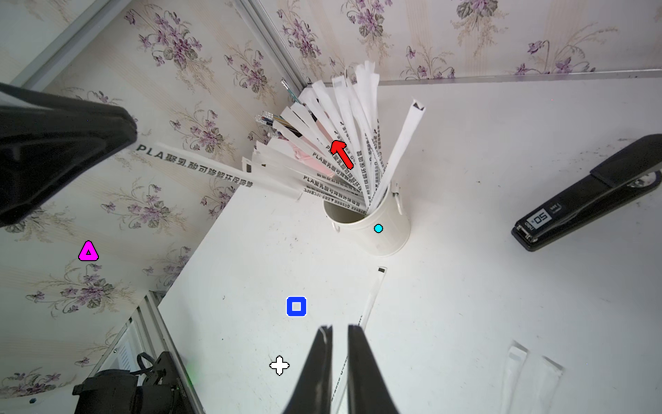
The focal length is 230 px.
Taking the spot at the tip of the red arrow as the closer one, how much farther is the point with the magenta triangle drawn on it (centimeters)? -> 21.8
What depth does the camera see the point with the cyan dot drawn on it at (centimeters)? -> 29.6
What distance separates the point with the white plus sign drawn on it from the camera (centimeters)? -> 37.2
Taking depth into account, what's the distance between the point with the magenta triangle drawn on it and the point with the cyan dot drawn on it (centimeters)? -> 66.0
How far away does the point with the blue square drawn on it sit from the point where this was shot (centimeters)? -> 40.3
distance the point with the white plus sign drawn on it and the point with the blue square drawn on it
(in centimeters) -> 8.3
